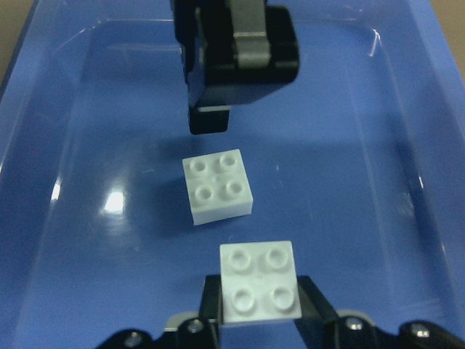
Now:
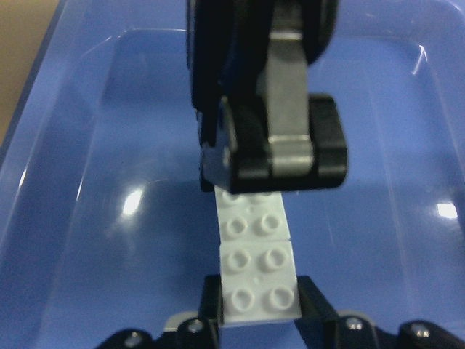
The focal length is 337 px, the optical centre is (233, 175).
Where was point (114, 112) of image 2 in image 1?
[90, 101]
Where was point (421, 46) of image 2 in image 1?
[375, 31]
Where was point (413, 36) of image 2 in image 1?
[368, 22]
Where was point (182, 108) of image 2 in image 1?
[155, 95]
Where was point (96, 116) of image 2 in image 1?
[73, 106]
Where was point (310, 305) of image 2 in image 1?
on the gripper
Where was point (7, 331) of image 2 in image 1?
out of view
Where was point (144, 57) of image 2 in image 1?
[117, 48]
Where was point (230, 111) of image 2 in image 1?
moved
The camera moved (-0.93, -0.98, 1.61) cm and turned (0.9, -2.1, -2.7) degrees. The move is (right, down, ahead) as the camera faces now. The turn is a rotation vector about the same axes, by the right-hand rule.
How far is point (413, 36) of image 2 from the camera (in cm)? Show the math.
Same point in image 1: (368, 22)
Lens distortion: small
With the camera's turn undone = (368, 22) rotated by (-0.9, 2.1, 2.7) degrees = (389, 33)
Parallax in x = 389 − 413 = -24 px
Pixels from centre = 389 − 233 = 156 px
Depth = (focal length × move right − pixels from centre × move ahead) / parallax = (337 × (-0.93) − 156 × 1.61) / (-24) = (-313.41 − 251.16) / (-24) = -564.57 / (-24) = 23.5 cm
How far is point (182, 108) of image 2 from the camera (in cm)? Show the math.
Same point in image 1: (155, 95)
Lens distortion: small
With the camera's turn undone = (155, 95) rotated by (-0.9, 2.1, 2.7) degrees = (172, 98)
Parallax in x = 172 − 182 = -10 px
Pixels from centre = 172 − 233 = -61 px
Depth = (focal length × move right − pixels from centre × move ahead) / parallax = (337 × (-0.93) − (-61) × 1.61) / (-10) = (-313.41 − (-98.21)) / (-10) = -215.2 / (-10) = 21.5 cm
